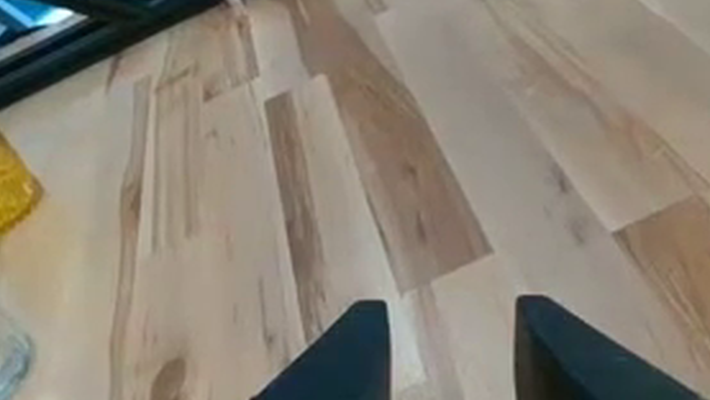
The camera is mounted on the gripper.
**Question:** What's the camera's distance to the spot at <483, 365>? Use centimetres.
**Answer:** I'd say 30.4 centimetres.

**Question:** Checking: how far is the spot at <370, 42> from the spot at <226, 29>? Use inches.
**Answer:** 6.8 inches

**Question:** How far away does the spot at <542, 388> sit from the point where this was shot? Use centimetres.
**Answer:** Depth: 8.9 centimetres.

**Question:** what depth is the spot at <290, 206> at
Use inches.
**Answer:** Roughly 17.3 inches from the viewpoint.

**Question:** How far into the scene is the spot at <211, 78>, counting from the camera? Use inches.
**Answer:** 24.2 inches or so.

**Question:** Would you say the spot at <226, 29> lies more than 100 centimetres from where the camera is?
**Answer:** no

